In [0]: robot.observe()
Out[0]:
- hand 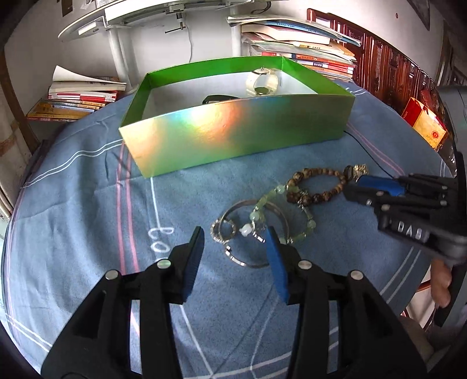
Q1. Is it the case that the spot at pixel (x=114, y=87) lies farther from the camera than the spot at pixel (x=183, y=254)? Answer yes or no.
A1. yes

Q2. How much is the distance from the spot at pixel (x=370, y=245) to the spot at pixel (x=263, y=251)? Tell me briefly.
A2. Best guess: 10.9 centimeters.

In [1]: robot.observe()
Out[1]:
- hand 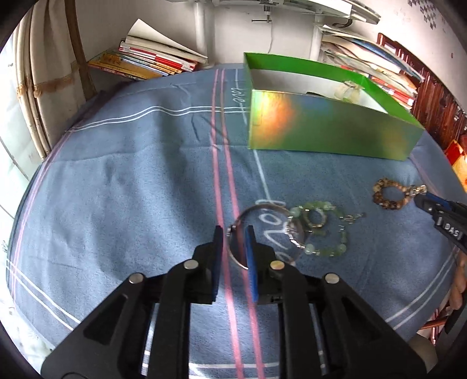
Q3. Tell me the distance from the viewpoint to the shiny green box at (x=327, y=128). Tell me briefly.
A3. Looks like 16.9 centimeters.

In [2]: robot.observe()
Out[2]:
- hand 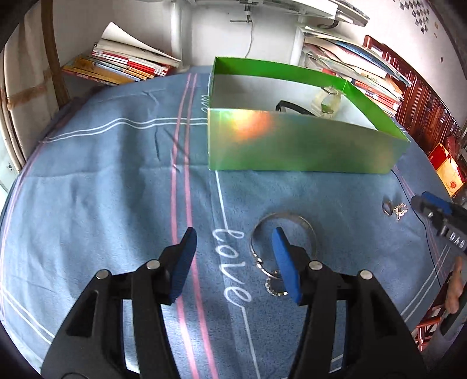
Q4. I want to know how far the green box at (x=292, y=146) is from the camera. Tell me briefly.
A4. About 16.4 centimeters from the camera.

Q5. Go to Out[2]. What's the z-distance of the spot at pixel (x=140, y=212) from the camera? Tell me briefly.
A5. That's 15.1 centimeters.

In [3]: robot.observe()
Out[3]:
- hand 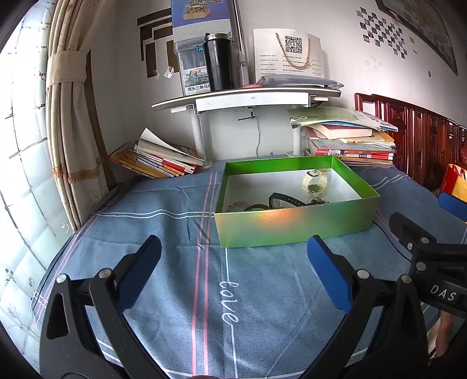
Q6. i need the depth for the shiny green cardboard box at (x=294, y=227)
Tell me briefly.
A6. Somewhere near 25.5 centimeters.

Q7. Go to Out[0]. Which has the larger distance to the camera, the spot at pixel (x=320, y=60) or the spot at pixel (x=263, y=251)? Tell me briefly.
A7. The spot at pixel (x=320, y=60).

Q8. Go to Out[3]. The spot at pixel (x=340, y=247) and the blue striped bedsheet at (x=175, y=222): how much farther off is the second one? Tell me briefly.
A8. Approximately 11.8 centimeters.

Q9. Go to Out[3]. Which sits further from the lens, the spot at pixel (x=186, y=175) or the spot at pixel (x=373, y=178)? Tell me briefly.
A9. That's the spot at pixel (x=186, y=175).

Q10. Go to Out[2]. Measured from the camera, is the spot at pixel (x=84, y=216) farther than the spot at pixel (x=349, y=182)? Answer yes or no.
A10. no

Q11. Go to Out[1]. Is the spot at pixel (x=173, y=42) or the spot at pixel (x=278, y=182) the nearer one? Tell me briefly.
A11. That would be the spot at pixel (x=278, y=182).

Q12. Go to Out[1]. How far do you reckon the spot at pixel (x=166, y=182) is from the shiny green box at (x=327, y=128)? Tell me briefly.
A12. ~17.8 centimeters

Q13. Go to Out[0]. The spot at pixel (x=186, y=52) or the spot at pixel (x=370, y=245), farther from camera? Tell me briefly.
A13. That would be the spot at pixel (x=186, y=52).

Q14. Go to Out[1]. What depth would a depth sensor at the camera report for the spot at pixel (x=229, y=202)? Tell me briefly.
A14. It's about 16.0 centimeters away.

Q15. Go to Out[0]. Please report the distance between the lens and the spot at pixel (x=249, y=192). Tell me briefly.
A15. Roughly 17.8 centimeters from the viewpoint.

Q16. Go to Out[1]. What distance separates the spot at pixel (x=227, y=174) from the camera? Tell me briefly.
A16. About 18.1 centimeters from the camera.

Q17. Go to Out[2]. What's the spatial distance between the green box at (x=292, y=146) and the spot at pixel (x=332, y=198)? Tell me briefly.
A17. It's about 7.7 centimeters.

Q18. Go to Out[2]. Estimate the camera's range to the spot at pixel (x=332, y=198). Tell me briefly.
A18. 17.9 centimeters, roughly.

